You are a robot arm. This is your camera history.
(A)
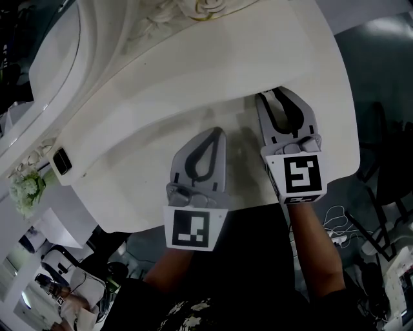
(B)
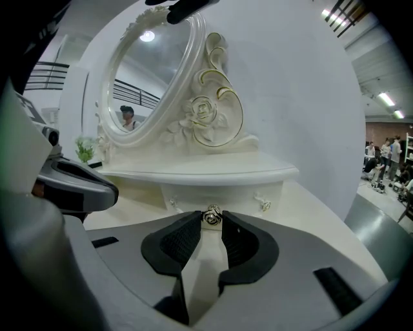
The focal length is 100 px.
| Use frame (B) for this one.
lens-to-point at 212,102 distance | 18 centimeters |
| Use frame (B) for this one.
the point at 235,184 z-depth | 8 centimeters |
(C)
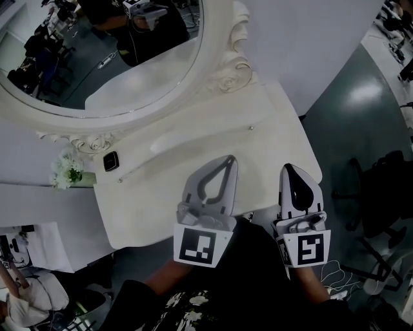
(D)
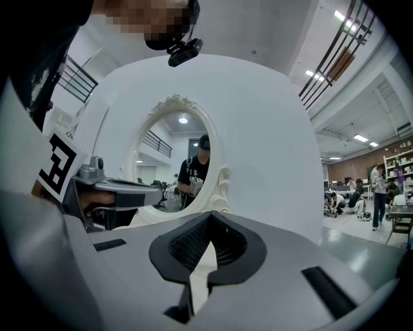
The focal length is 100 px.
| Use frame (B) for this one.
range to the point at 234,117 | 18 centimeters |
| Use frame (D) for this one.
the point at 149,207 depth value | 42 centimeters |
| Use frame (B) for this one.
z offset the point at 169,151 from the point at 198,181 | 14 centimeters |
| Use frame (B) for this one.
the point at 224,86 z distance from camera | 17 centimeters |
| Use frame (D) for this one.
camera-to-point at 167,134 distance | 51 centimeters |
